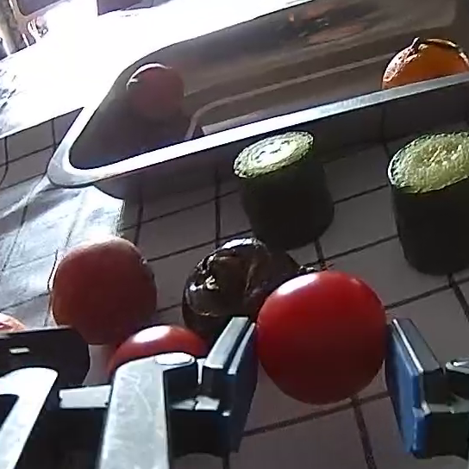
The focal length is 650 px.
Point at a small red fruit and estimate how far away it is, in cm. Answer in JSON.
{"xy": [155, 87], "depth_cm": 37.7}
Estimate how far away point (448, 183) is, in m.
0.19
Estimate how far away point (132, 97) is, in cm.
37.7
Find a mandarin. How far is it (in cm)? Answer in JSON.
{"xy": [425, 65], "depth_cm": 28.2}
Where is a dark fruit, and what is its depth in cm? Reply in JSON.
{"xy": [235, 281], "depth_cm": 19.7}
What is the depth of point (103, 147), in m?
0.34
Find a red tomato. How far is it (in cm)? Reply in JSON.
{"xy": [322, 337], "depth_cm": 12.9}
